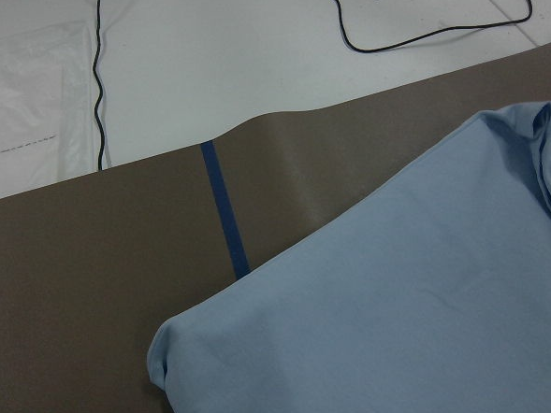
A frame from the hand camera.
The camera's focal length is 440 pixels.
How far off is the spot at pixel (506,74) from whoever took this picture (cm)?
35.9 cm

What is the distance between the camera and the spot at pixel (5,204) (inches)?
13.0 in

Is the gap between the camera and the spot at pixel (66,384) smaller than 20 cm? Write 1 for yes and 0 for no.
0

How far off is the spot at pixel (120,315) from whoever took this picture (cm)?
27.5 cm

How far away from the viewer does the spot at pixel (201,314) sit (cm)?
25.2 cm

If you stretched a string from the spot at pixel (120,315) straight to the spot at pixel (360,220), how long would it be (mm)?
167 mm

